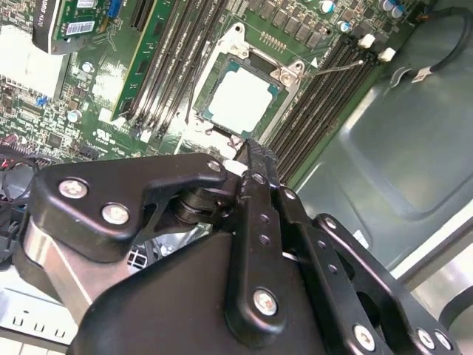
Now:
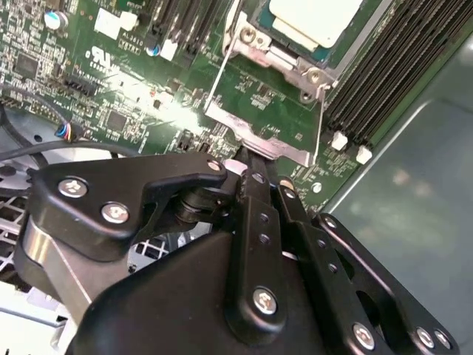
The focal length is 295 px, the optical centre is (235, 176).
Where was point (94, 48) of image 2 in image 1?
[98, 130]
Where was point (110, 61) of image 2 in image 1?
[109, 137]
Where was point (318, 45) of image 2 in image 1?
[243, 130]
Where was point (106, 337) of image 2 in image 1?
on the gripper
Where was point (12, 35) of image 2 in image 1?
[46, 122]
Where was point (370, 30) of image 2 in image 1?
[278, 118]
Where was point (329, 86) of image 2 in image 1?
hidden
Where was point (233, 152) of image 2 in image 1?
hidden
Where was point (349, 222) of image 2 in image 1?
hidden
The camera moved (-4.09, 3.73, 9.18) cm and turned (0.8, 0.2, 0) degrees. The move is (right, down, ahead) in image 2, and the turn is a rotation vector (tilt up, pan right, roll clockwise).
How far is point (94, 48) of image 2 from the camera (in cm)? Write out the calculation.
In image 1: (98, 130)
Lens distortion: small
Without the rotation = (98, 130) rotated by (-0.8, -0.2, 0) degrees = (97, 134)
Shift in y = 134 - 48 = 86 px
Pixels from centre = 134 - 176 = -42 px
Depth = (focal length · move down - pixels from centre · move ahead) / shift = (295 · 3.73 - (-42) · 9.18) / 86 = (1100.35 - (-385.56)) / 86 = 1485.91 / 86 = 17.3 cm
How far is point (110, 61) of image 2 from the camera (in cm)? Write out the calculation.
In image 1: (109, 137)
Lens distortion: small
Without the rotation = (109, 137) rotated by (-0.8, -0.2, 0) degrees = (108, 141)
Shift in y = 141 - 61 = 80 px
Pixels from centre = 141 - 176 = -35 px
Depth = (focal length · move down - pixels from centre · move ahead) / shift = (295 · 3.73 - (-35) · 9.18) / 80 = (1100.35 - (-321.3)) / 80 = 1421.65 / 80 = 17.8 cm
